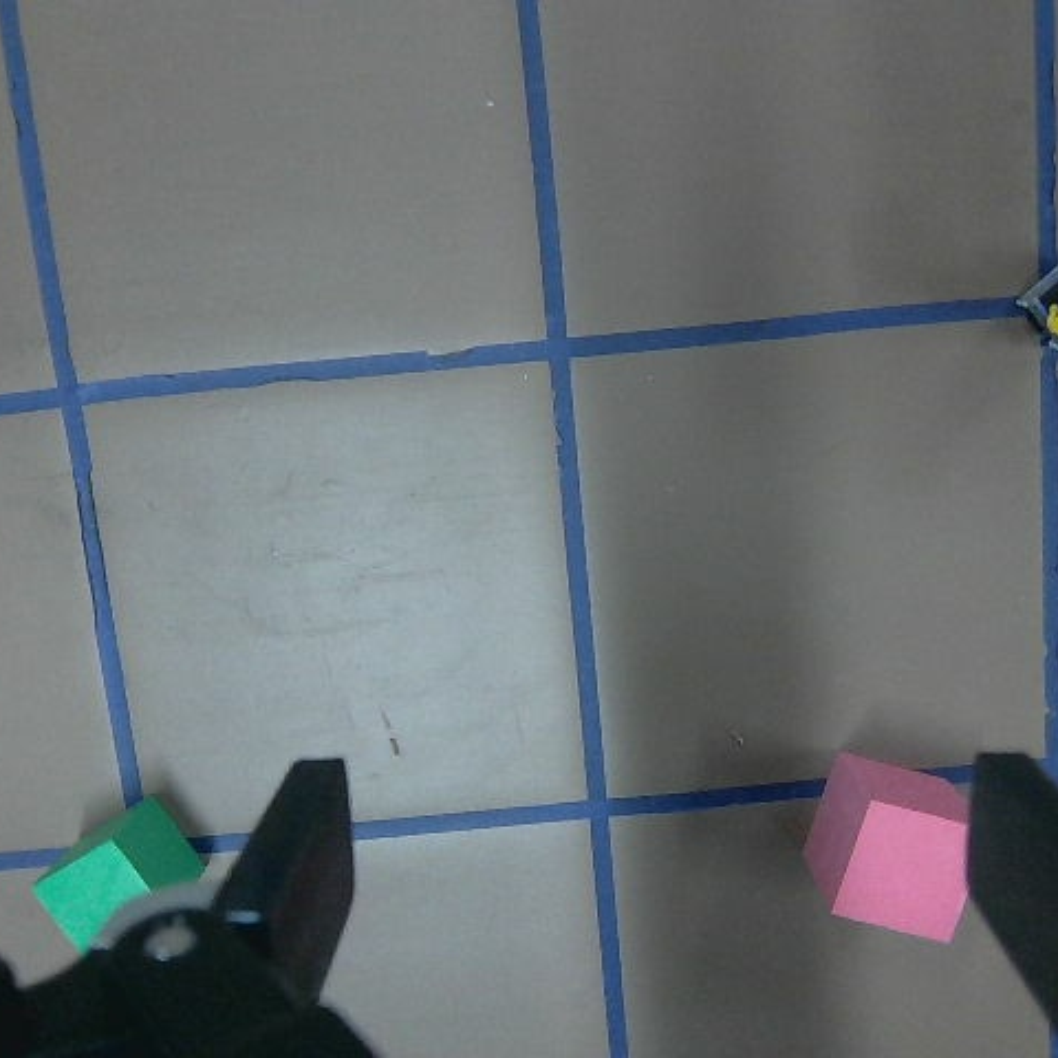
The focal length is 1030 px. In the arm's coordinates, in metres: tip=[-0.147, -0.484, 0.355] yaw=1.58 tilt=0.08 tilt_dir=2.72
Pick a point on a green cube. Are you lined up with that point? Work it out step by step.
Green cube: at (137, 854)
Going straight down, the gripper lands at: (601, 505)
Gap right in the picture ~ -0.227 m
Gap up in the picture ~ -0.161 m
Picture right, in the arm's axes = (cos(yaw), sin(yaw)) = (cos(1.58), sin(1.58)) = (-0.009, 1.000)
Picture up, in the arm's axes = (-sin(yaw), cos(yaw)) = (-1.000, -0.009)
Move = gap right * picture right + gap up * picture up = -0.227 * (-0.009, 1.000) + (-0.161) * (-1.000, -0.009) = (0.163, -0.226) m
Goal = tip + move = (-0.147, -0.484) + (0.163, -0.226) = (0.016, -0.710) m
Distance to move = sqrt(0.163**2 + (-0.226)**2) = 0.279 m
Lined up (within 0.02 m)? 0.279 >= 0.02, so no
